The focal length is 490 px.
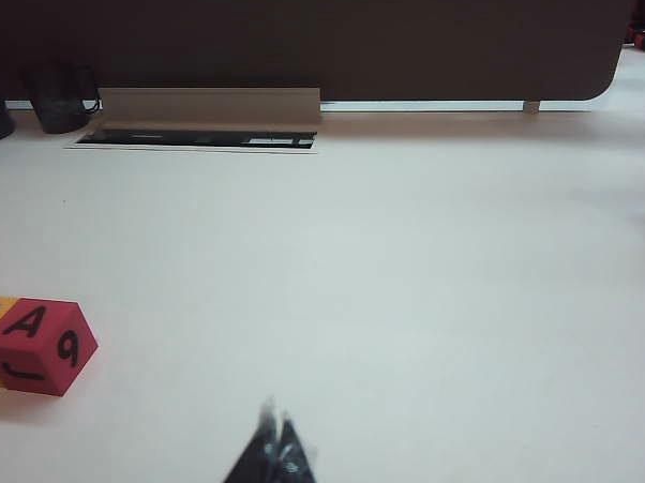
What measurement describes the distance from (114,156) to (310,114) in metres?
0.299

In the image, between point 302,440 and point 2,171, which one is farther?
point 2,171

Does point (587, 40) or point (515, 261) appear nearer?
point (515, 261)

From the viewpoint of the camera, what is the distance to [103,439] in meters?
0.338

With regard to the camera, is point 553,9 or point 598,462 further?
point 553,9

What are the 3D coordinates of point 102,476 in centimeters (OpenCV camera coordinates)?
(-14.2, 15.2, 31.7)

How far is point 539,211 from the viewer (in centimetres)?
53.7

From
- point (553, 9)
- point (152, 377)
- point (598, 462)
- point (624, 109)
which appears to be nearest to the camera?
point (598, 462)

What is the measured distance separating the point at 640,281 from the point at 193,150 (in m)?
0.570

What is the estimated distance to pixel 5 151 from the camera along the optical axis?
73.9 centimetres

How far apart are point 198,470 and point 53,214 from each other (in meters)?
0.401

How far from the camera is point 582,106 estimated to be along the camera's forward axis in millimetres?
764

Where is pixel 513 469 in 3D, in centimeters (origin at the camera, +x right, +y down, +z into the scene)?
(12.0, 14.3, 30.6)

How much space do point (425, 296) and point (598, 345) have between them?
138mm

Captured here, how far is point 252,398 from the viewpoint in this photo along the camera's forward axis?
14.09 inches

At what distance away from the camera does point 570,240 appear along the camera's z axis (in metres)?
0.490

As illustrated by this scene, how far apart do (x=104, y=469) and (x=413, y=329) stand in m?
0.246

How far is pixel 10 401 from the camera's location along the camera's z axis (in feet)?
1.208

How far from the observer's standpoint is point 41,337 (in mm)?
350

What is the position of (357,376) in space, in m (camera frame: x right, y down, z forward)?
(0.026, 0.102, 0.369)

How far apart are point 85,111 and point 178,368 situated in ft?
2.061

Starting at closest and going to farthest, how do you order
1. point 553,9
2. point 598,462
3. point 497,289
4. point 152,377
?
point 598,462 < point 152,377 < point 497,289 < point 553,9

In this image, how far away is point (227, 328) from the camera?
417mm
